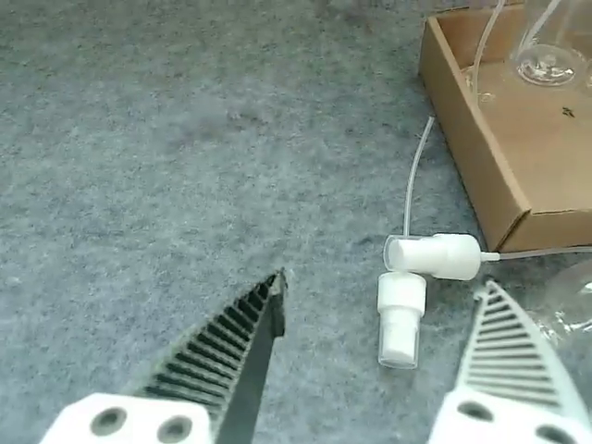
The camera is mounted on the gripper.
Q: Distance from camera to the spot at pixel [84, 251]: does it exceed 10 centimetres? (Y/N)
A: Y
Q: Work out which of the spot at pixel [224, 120] and the spot at pixel [480, 383] is closer to the camera.
A: The spot at pixel [480, 383]
Q: Is the spot at pixel [579, 192] less than 10 centimetres away from where the picture was taken? (Y/N)
A: N
Q: How far is the spot at pixel [545, 377] from me, looking through this camera?
A: 8.2 centimetres
